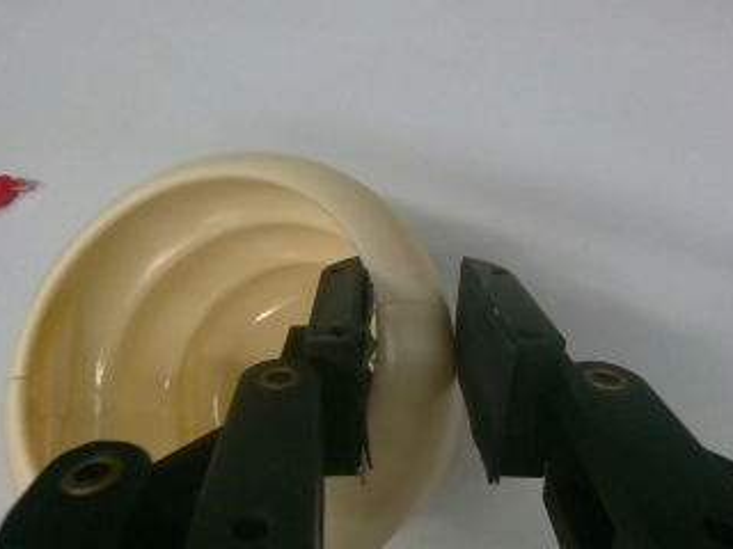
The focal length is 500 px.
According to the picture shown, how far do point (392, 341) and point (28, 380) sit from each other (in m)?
0.073

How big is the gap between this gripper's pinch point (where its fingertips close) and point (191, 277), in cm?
6.4

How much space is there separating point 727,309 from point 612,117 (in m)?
0.089

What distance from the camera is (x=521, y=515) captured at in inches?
6.51

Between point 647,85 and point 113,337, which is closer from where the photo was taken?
point 113,337

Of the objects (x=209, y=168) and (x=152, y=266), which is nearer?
(x=209, y=168)

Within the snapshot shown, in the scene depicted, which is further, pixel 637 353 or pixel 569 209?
pixel 569 209

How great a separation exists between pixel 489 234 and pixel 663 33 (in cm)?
12.4

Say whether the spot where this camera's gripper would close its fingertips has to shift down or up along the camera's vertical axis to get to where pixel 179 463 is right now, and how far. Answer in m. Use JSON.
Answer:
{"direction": "down", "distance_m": 0.018}

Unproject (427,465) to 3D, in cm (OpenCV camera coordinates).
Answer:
(1.1, 3.4, 8.8)

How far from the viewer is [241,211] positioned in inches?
4.72

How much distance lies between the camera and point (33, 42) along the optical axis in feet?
0.974

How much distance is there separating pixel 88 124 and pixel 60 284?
0.200 m

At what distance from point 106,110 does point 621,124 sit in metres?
0.255

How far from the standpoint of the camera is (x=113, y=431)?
12.3 centimetres

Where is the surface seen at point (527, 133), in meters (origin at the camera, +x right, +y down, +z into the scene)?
(0.070, -0.061, 0.215)

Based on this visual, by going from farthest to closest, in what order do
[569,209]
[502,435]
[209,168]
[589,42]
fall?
[589,42], [569,209], [209,168], [502,435]

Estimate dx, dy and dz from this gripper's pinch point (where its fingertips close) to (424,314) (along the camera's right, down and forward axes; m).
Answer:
(0.002, 0.001, -0.023)

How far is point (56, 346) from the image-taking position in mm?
103

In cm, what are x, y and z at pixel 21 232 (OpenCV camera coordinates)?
(-17.3, -2.1, 24.6)

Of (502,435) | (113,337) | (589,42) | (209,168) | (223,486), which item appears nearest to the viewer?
(223,486)

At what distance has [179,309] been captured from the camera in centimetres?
14.3

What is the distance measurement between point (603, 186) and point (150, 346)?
17.7 centimetres

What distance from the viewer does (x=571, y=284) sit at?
0.620ft

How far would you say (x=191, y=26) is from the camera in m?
0.277

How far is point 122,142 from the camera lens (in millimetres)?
255

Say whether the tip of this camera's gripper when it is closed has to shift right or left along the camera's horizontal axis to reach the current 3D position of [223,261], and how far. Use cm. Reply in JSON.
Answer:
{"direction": "left", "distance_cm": 4.9}
